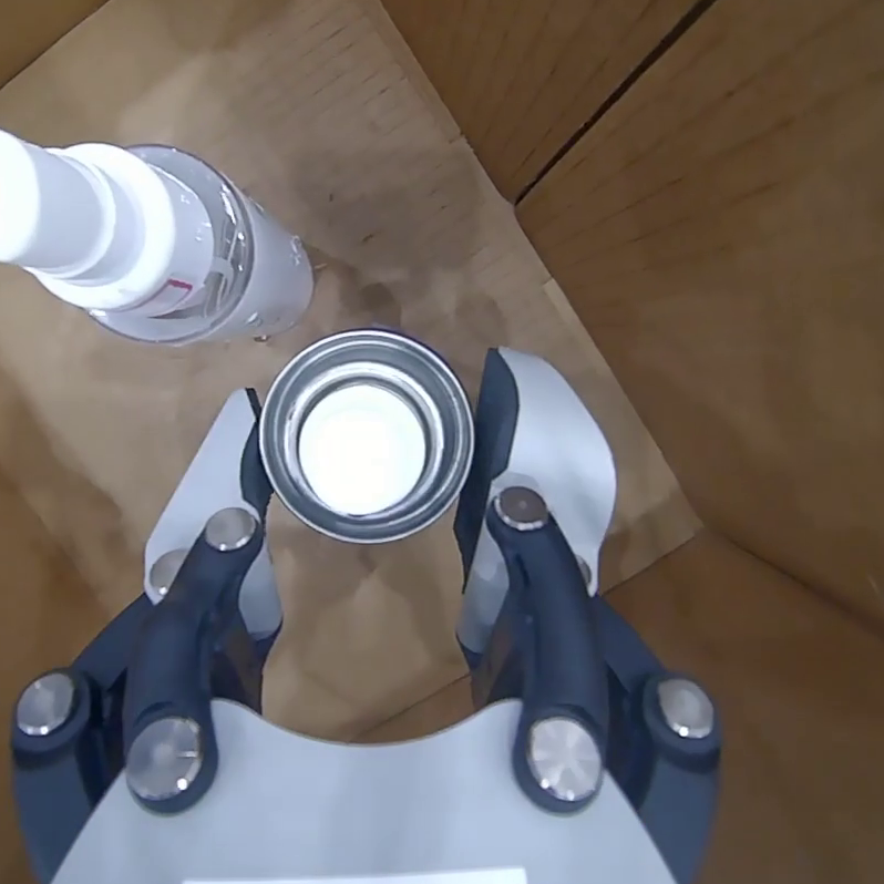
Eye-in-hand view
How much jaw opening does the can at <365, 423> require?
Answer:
3.7 cm or so.
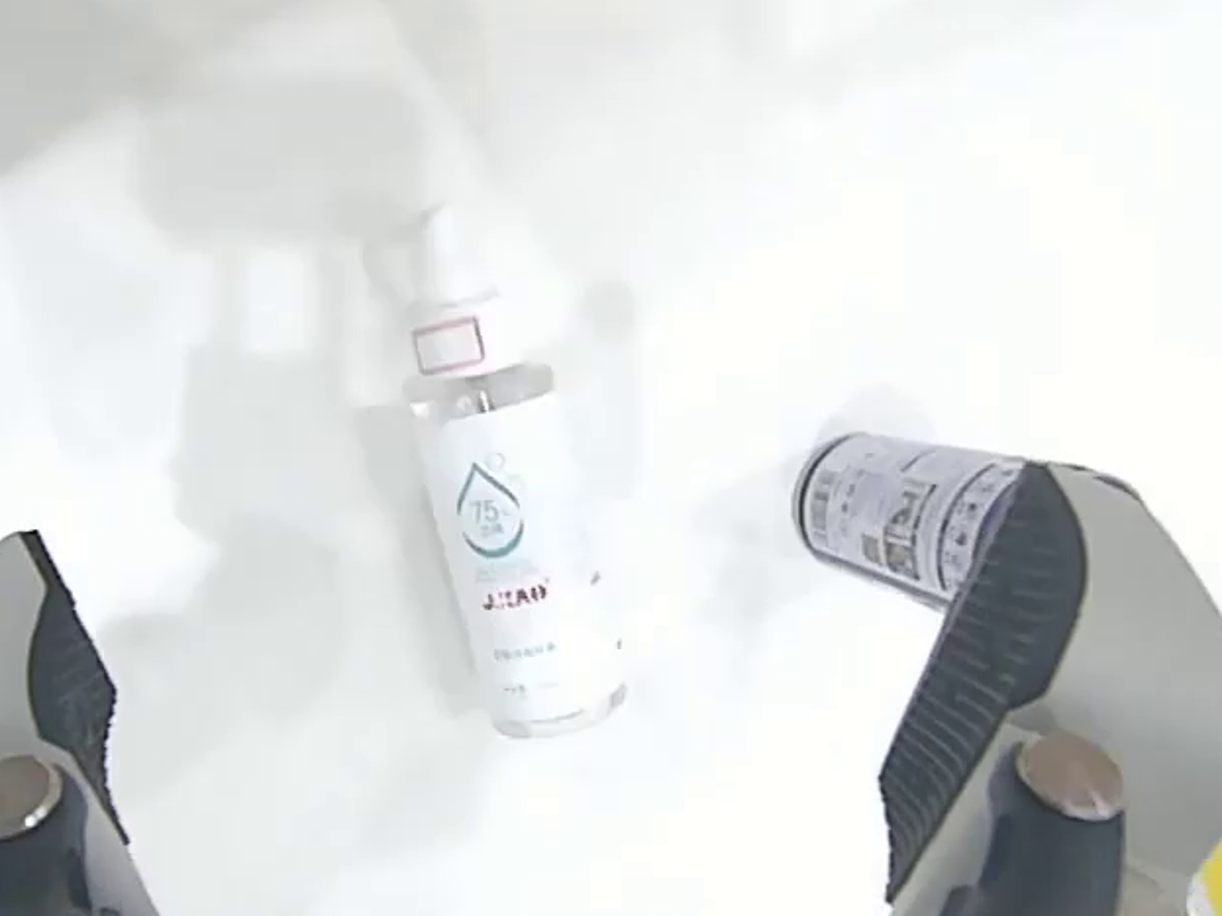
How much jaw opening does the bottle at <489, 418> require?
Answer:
3.6 cm or so.
